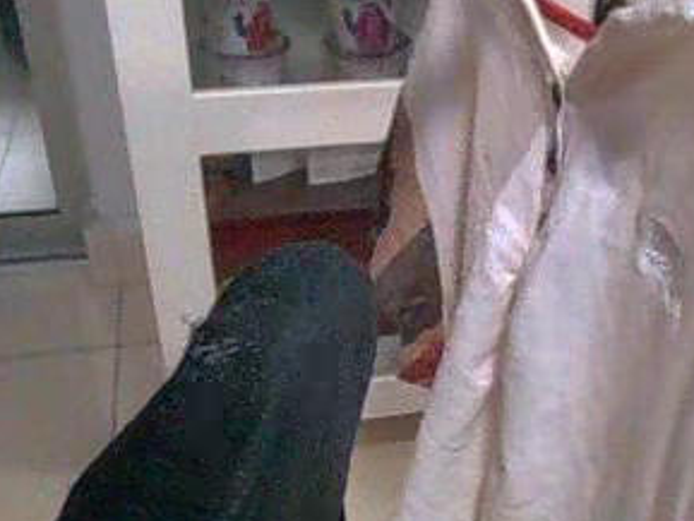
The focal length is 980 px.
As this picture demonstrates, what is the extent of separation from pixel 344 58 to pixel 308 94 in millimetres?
51

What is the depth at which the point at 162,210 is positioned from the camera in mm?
918

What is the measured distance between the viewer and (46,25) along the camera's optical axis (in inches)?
43.20

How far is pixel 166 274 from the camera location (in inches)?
37.66

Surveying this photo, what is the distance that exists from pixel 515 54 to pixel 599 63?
0.060 metres

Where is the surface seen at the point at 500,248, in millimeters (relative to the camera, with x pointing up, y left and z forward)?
(4, -56, 348)

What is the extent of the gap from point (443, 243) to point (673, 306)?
0.144m

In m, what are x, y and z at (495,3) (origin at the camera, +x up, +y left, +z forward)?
(0.094, -0.055, 0.349)

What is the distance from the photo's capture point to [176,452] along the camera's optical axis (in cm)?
6.9

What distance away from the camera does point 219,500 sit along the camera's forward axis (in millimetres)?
65

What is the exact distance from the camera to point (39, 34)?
110.6 cm

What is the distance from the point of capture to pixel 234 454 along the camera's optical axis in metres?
0.068

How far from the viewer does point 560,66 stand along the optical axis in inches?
12.27

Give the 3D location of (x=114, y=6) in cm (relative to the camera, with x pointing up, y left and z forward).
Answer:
(20.6, 18.6, 81.7)

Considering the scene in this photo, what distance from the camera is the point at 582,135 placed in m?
0.307
